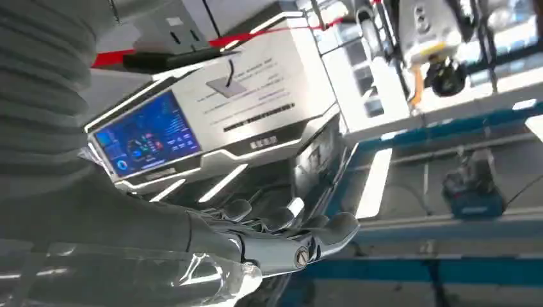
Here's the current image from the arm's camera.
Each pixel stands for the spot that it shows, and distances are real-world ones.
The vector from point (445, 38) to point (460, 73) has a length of 26.4 cm.
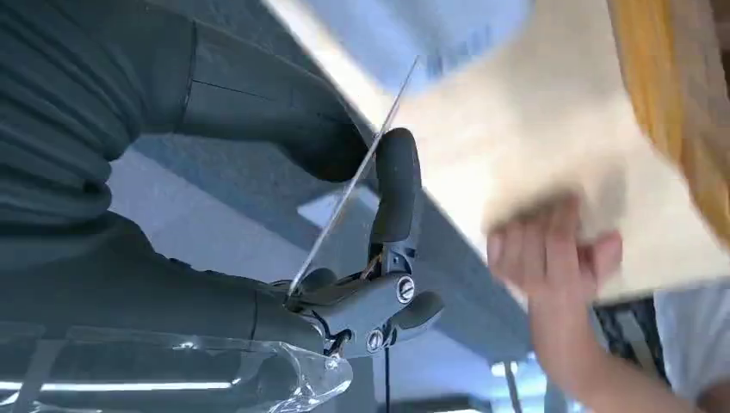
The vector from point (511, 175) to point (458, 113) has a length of 8.6 cm.
